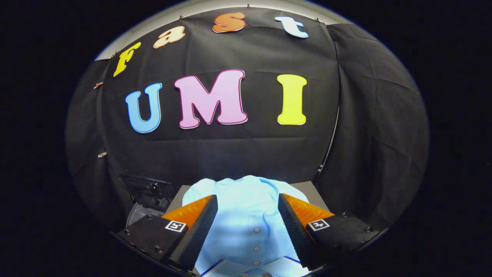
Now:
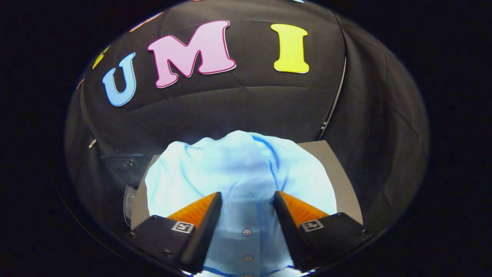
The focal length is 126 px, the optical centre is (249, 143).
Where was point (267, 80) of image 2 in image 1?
[271, 133]
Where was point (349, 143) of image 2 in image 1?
[343, 180]
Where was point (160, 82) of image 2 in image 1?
[183, 123]
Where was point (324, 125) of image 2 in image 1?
[320, 168]
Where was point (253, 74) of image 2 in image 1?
[261, 127]
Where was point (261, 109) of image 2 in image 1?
[266, 156]
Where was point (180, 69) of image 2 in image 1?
[202, 115]
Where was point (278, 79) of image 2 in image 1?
[281, 131]
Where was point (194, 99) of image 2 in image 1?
[211, 144]
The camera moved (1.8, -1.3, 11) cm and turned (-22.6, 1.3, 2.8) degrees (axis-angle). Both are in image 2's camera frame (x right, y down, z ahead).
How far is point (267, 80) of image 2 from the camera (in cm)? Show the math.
Match in image 1: (271, 133)
Lens distortion: too large to triangulate
Estimated depth: about 44.5 cm
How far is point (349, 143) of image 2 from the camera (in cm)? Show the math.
Match in image 1: (343, 180)
Lens distortion: too large to triangulate
Estimated depth: about 52.4 cm
